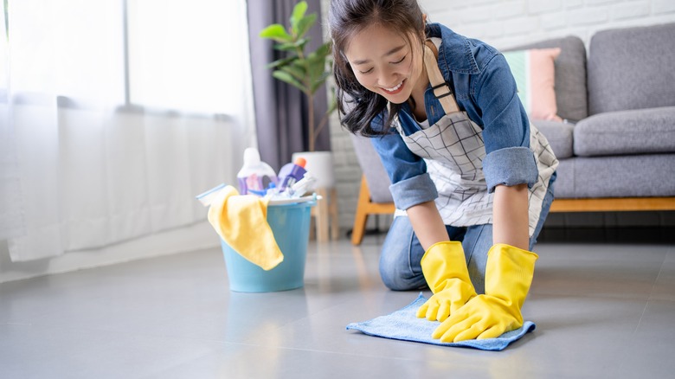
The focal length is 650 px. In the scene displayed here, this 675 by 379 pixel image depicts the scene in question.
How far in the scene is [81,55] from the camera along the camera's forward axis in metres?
2.28

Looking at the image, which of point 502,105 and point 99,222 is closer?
point 502,105

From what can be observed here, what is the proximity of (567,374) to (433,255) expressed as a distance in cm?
45

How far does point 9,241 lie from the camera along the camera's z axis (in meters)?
2.01

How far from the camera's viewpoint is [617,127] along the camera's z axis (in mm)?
2199

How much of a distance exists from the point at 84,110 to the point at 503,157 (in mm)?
1651

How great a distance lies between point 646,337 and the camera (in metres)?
1.04

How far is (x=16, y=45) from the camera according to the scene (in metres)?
2.04

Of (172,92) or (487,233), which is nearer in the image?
(487,233)

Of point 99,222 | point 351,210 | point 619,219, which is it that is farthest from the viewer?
point 351,210

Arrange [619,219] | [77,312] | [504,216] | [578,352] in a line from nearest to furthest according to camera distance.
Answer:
[578,352] < [504,216] < [77,312] < [619,219]

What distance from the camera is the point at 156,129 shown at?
260 cm

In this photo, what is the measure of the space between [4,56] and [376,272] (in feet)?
4.30

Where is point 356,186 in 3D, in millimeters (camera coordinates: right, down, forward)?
(106, -16, 3508)

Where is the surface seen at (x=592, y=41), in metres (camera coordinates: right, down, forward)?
(1.14, -0.66, 2.90)

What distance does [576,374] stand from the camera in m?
0.85

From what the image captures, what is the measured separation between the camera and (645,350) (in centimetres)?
96

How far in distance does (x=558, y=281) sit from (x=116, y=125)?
1.66 m

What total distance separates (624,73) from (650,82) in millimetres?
117

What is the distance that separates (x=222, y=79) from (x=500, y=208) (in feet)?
6.70

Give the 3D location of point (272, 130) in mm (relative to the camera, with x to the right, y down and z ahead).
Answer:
(-306, -278, 3029)

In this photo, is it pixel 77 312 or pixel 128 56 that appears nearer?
pixel 77 312

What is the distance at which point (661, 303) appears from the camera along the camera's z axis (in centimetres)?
129
